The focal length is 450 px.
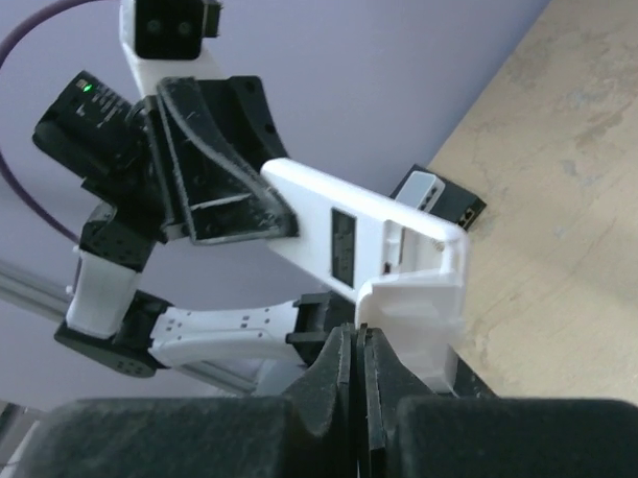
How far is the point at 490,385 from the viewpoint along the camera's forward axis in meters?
0.454

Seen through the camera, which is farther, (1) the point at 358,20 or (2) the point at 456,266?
(1) the point at 358,20

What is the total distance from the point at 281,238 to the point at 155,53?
140mm

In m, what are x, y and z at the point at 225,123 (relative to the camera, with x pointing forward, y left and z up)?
(0.287, 0.057, 0.071)

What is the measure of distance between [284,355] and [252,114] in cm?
32.4

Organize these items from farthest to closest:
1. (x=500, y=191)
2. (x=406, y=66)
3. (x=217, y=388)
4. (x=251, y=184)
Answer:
(x=217, y=388) > (x=406, y=66) > (x=500, y=191) > (x=251, y=184)

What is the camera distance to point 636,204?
42.1 centimetres

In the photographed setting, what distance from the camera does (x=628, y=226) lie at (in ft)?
1.360

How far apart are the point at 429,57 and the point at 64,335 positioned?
666mm

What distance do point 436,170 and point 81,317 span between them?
0.552 meters

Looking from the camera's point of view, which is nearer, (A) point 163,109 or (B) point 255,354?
(A) point 163,109

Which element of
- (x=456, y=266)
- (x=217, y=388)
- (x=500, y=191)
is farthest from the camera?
(x=217, y=388)

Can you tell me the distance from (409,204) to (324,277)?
467 mm

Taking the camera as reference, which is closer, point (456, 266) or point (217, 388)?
point (456, 266)

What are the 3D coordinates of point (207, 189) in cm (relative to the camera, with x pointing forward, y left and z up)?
(27.9, 6.6, 2.9)

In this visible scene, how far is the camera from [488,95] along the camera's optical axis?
0.744 metres

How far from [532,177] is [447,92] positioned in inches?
11.23

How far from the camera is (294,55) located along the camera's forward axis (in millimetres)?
702

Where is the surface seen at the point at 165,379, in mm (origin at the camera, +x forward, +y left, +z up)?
(840, 274, -254)

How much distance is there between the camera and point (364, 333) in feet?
0.422

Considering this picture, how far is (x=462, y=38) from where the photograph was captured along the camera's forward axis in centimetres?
75.4

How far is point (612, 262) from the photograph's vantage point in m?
0.410

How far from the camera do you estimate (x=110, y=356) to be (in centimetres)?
56.9
